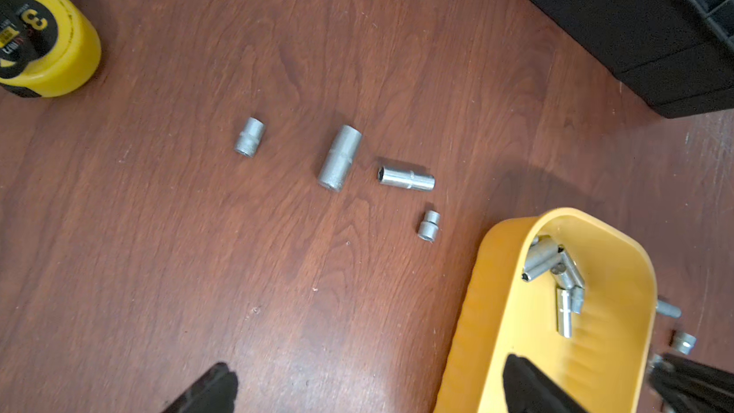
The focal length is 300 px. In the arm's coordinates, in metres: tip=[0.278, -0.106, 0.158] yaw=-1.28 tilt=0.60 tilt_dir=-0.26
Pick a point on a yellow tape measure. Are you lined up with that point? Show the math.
Yellow tape measure: pixel (28, 39)
Where the gripper would land, going straight down: (311, 275)
Error right in the image ≈ -0.155 m
Error up in the image ≈ 0.135 m
Image right, in the arm's axes = (cos(yaw), sin(yaw)) = (cos(-1.28), sin(-1.28)) = (0.287, -0.958)
Image up, in the arm's axes = (-sin(yaw), cos(yaw)) = (0.958, 0.287)
Move = error right × image right + error up × image up = -0.155 × (0.287, -0.958) + 0.135 × (0.958, 0.287) = (0.085, 0.187) m
Target = tip + move = (0.278, -0.106) + (0.085, 0.187) = (0.363, 0.081) m
Distance to move = √(0.085² + 0.187²) = 0.205 m
Lined up (within 0.02 m)? 0.205 ≥ 0.02, so no
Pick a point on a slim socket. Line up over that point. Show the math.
Slim socket: pixel (346, 144)
Where the gripper would land, going straight down: (311, 275)
Error right in the image ≈ 0.023 m
Error up in the image ≈ 0.094 m
Image right, in the arm's axes = (cos(yaw), sin(yaw)) = (cos(-1.28), sin(-1.28)) = (0.287, -0.958)
Image up, in the arm's axes = (-sin(yaw), cos(yaw)) = (0.958, 0.287)
Move = error right × image right + error up × image up = 0.023 × (0.287, -0.958) + 0.094 × (0.958, 0.287) = (0.097, 0.005) m
Target = tip + move = (0.278, -0.106) + (0.097, 0.005) = (0.375, -0.101) m
Distance to move = √(0.097² + 0.005²) = 0.097 m
Lined up before moving (within 0.02 m)? 0.097 ≥ 0.02, so no
